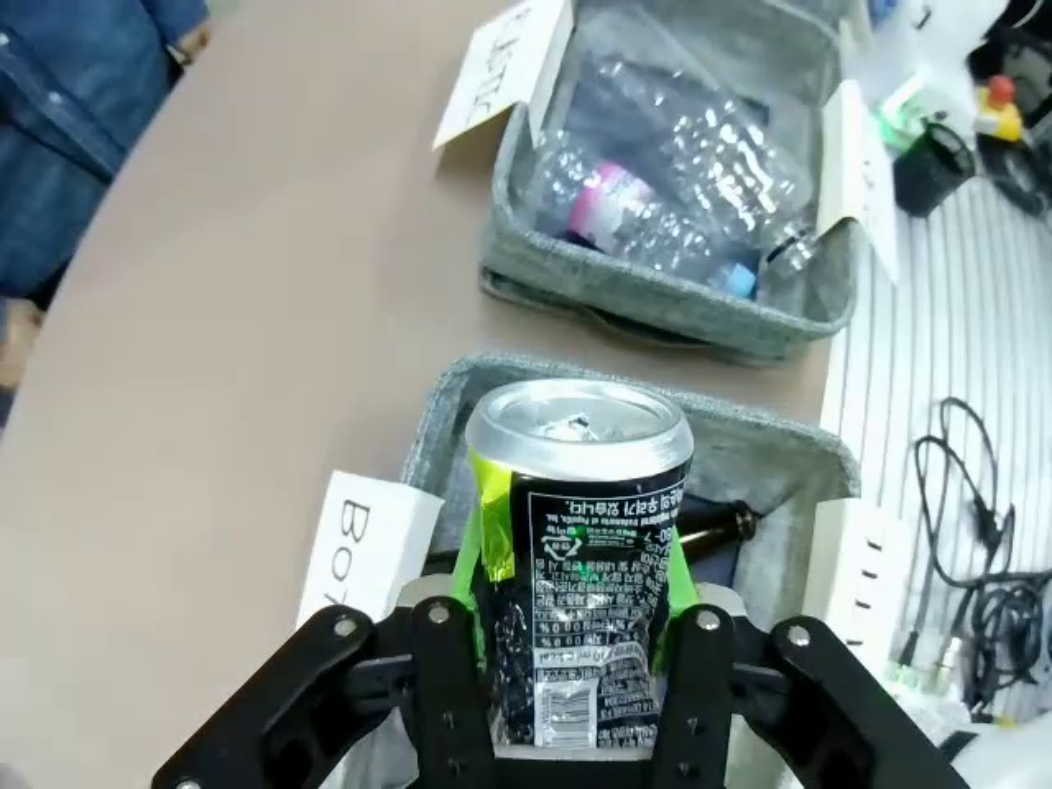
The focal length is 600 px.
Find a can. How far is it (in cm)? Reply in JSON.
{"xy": [579, 461], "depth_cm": 10.9}
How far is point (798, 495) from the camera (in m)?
0.320
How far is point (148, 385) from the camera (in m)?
0.367
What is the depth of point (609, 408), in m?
0.130
